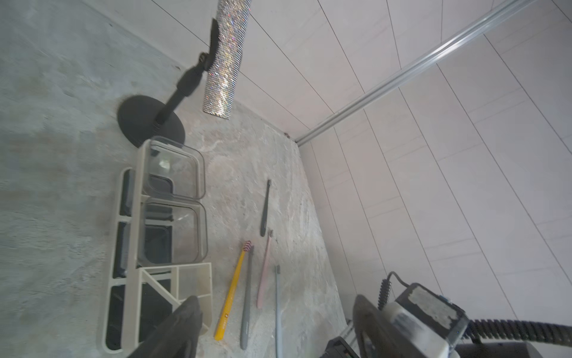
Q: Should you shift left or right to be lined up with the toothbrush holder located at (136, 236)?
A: Left
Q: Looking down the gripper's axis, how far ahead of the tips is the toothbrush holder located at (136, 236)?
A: ~0.106 m
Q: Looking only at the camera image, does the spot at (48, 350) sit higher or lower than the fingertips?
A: Lower
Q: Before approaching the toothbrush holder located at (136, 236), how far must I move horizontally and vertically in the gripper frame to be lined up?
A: Left by 0.151 m / down by 0.051 m
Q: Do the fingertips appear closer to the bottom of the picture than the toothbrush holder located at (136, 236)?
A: Yes
